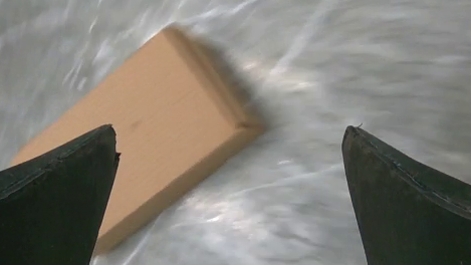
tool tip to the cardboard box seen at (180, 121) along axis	74 mm.
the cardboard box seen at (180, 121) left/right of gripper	Left.
